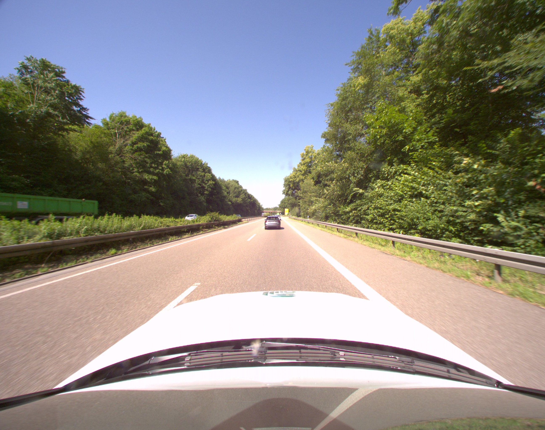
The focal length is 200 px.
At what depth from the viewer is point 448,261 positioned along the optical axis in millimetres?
6177

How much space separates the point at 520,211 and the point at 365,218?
9906 mm

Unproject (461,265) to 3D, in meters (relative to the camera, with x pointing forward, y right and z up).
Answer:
(5.55, 5.03, -1.40)

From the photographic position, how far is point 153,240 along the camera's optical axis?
11.6m

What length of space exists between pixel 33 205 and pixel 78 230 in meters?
8.27

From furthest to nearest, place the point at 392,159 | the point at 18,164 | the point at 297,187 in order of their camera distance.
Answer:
the point at 297,187, the point at 18,164, the point at 392,159

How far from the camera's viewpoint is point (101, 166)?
28065mm

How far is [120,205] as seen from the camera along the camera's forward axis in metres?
31.3

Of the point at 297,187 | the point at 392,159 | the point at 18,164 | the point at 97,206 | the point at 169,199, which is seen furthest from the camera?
the point at 297,187

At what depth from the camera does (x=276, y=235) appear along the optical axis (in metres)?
15.4

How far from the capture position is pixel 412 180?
392 inches

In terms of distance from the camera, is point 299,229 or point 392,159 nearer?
point 392,159

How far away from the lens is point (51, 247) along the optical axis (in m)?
6.30

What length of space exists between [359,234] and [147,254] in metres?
12.0

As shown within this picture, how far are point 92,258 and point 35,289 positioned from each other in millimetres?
3069

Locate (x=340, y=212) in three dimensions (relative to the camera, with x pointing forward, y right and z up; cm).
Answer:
(1945, 614, 11)

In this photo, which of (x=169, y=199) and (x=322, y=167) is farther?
(x=169, y=199)

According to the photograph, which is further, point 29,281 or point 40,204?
point 40,204

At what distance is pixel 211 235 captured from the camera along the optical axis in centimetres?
1578

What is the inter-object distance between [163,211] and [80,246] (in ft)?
128

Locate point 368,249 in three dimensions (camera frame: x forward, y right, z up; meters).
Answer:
(8.47, 3.85, -1.48)

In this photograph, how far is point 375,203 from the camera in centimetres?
1251

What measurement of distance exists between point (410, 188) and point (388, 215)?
7.84ft
